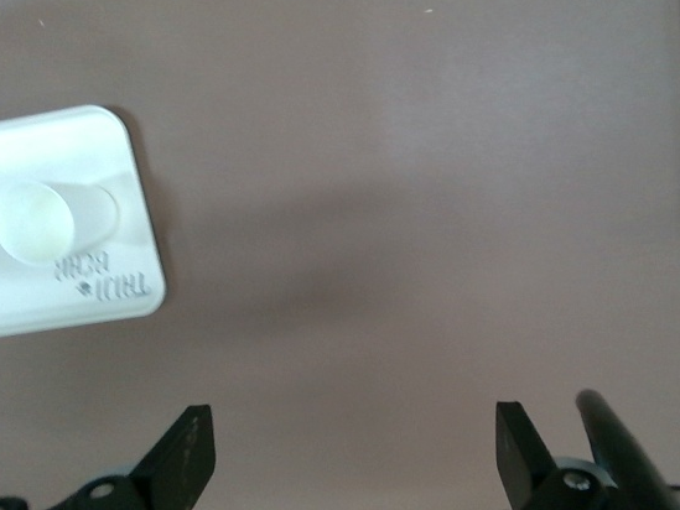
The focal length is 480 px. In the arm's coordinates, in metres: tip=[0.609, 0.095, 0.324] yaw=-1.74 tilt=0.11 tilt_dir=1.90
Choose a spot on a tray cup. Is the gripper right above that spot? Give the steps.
Tray cup: at (43, 219)
Where the gripper would land: (403, 240)
Offset right in the image ≈ -0.340 m
Offset up in the image ≈ 0.030 m
Image right, in the arm's axes = (cos(yaw), sin(yaw)) = (cos(-1.74), sin(-1.74)) = (-0.168, -0.986)
Image up, in the arm's axes = (-sin(yaw), cos(yaw)) = (0.986, -0.168)
Move = offset right · image right + offset up · image up = -0.340 · (-0.168, -0.986) + 0.030 · (0.986, -0.168) = (0.087, 0.330) m
Goal = tip + move = (0.609, 0.095) + (0.087, 0.330) = (0.696, 0.425) m
Length of the move = √(0.087² + 0.330²) = 0.341 m
Lined up (within 0.02 m)? 0.341 ≥ 0.02, so no
